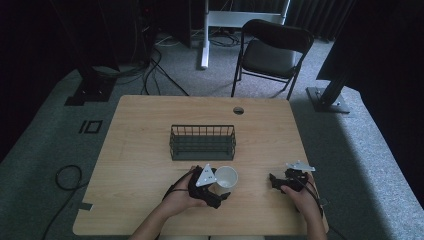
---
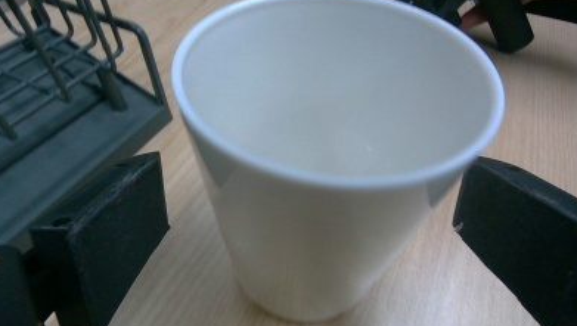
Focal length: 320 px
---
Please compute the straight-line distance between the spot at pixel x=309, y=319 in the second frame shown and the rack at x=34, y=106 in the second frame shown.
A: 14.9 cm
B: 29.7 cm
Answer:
A
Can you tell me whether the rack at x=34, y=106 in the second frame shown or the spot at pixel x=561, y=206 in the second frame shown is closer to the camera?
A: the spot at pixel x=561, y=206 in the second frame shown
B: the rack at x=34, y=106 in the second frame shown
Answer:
A
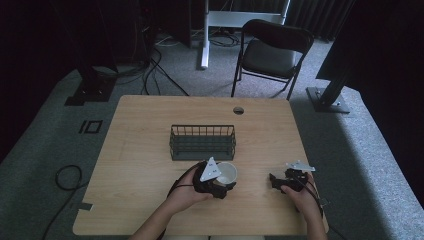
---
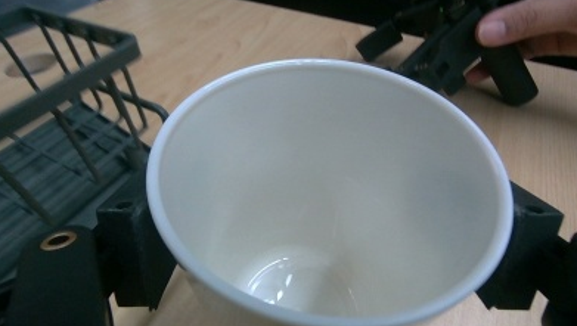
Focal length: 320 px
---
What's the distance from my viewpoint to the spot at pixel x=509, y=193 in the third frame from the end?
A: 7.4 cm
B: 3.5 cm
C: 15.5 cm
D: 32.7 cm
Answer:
A
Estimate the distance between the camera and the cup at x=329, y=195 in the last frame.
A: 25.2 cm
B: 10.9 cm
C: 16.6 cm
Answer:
B
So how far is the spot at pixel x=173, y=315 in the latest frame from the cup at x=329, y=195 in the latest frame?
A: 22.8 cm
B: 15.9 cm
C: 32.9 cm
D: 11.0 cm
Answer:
D
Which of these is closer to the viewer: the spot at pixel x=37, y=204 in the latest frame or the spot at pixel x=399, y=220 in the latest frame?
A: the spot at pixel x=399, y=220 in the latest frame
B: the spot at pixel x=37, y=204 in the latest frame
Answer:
A
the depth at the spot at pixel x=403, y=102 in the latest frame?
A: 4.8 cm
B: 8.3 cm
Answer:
B
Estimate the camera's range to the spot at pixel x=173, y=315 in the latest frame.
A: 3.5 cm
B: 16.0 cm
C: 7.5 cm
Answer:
B
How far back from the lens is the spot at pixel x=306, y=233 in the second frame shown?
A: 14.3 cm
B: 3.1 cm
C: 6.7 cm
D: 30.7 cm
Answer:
C
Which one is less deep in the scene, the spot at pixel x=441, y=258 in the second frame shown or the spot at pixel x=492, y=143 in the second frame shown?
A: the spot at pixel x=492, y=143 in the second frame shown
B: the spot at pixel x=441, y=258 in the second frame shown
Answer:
B
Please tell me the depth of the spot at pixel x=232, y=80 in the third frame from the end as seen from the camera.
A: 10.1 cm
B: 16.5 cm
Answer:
A
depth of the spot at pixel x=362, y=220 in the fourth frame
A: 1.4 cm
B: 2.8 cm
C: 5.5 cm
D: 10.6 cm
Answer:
D
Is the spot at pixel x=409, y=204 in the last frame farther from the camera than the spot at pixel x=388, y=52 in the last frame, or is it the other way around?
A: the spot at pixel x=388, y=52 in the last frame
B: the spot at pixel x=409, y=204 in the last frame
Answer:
A
